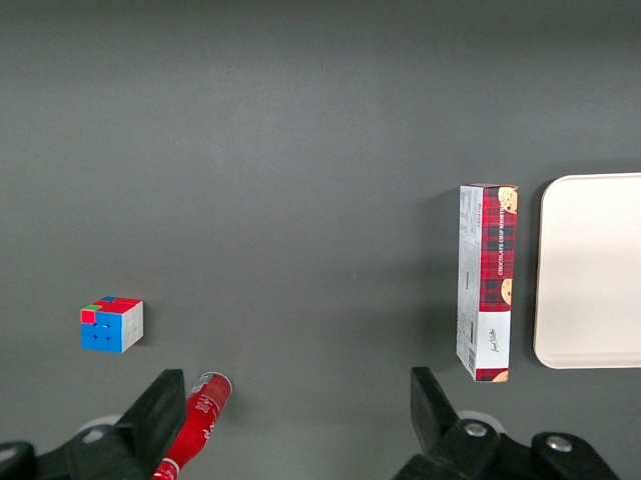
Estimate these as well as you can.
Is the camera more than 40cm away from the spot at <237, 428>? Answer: Yes
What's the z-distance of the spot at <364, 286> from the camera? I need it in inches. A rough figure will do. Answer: It's about 21in away.
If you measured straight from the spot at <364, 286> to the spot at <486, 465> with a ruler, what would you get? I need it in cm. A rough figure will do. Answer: I'd say 45cm.
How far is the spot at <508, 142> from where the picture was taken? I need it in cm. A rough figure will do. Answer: Estimated at 50cm.
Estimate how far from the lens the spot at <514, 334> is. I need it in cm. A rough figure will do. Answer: 54cm, roughly.
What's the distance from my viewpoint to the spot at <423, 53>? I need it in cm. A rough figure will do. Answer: Its depth is about 49cm.
